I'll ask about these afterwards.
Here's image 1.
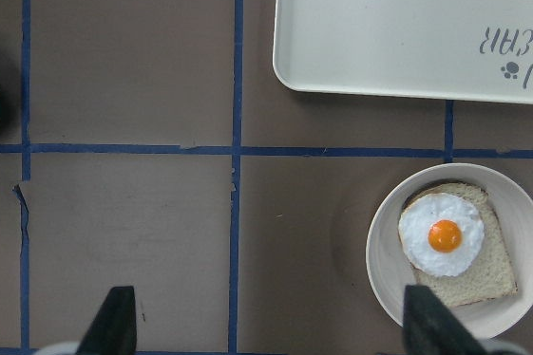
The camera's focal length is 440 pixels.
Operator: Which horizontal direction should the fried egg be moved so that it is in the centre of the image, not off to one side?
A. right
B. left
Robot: B. left
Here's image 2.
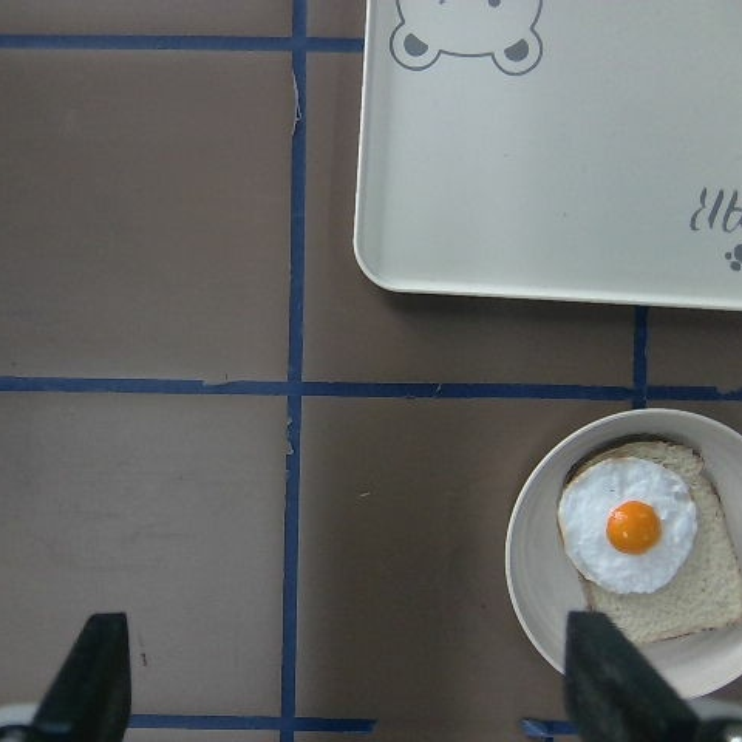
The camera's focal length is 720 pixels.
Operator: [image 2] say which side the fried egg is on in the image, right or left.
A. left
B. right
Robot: B. right
